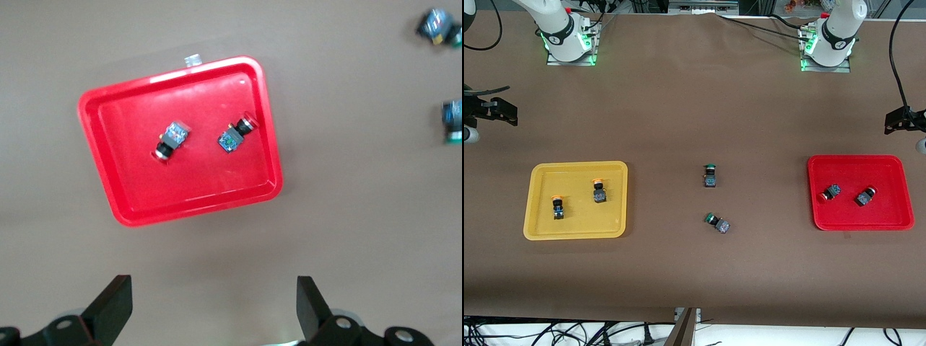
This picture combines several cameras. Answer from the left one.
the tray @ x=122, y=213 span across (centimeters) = 33.2
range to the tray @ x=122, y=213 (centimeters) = 54.3
